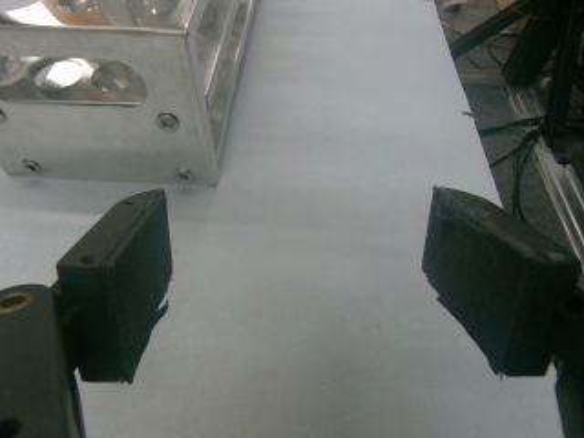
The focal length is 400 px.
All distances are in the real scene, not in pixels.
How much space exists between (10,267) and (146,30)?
0.11 m

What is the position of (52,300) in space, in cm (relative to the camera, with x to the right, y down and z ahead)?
(-4.1, 1.4, 6.5)

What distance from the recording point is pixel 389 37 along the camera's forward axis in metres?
0.25

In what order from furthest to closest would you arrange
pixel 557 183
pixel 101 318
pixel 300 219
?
1. pixel 557 183
2. pixel 300 219
3. pixel 101 318

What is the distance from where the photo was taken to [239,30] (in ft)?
0.73

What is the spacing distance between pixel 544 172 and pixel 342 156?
1.20m

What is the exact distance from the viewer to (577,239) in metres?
1.03

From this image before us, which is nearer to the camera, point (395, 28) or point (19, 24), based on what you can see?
point (19, 24)

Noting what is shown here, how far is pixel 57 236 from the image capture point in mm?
160

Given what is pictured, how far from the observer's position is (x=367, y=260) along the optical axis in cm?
15.8

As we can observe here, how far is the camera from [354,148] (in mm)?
195

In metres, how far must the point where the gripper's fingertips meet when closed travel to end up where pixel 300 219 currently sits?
0.06

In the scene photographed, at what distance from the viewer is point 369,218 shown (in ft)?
0.56

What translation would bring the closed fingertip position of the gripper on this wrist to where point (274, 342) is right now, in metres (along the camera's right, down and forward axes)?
(-0.009, 0.036, 0.024)

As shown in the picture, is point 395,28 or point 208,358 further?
point 395,28

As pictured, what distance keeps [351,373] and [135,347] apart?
0.08 metres

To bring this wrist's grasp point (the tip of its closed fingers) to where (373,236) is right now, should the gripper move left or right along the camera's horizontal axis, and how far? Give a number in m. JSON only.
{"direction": "right", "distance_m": 0.031}

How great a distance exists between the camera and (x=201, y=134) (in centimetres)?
15.3

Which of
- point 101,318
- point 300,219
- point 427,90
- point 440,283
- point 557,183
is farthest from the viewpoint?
point 557,183

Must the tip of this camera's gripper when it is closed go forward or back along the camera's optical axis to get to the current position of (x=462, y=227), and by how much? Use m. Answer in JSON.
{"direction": "back", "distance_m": 0.025}

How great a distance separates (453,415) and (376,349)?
0.096ft

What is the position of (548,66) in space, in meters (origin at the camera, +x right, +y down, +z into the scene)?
(0.814, -0.485, 1.301)

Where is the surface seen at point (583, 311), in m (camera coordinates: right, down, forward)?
(0.049, 0.015, 0.069)

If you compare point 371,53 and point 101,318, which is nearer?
point 101,318

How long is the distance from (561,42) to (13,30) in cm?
142.3

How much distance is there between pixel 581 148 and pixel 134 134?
1432 millimetres

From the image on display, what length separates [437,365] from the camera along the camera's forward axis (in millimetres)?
134
